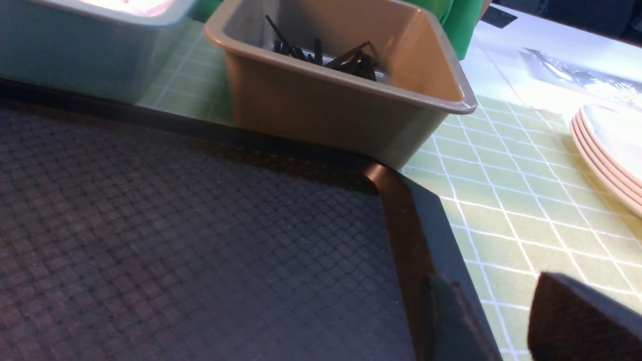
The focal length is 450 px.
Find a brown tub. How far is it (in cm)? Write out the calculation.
Pixel: (326, 105)
Endpoints: (229, 84), (468, 84)
Size in the image = 468 - 229 = 239 px
Real size: about 20.5 cm
Distance = focal length * real size / size in the image = 450 * 20.5 / 239 = 38.6 cm
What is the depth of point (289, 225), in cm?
32.6
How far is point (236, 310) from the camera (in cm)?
26.1
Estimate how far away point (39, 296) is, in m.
0.236
